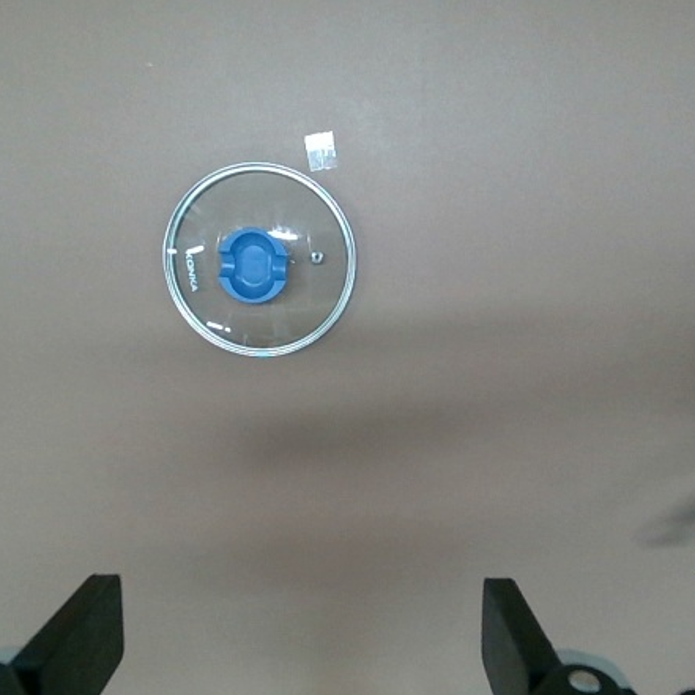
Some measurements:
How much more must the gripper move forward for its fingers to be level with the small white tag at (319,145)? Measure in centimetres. ~37.8 cm
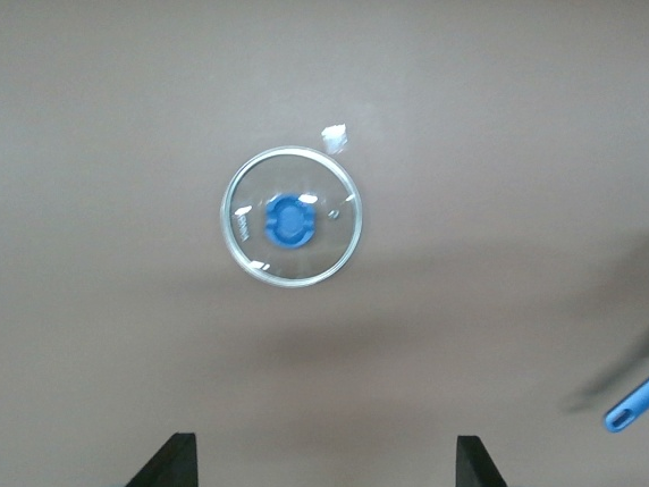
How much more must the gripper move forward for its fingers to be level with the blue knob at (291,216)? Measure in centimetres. ~34.3 cm
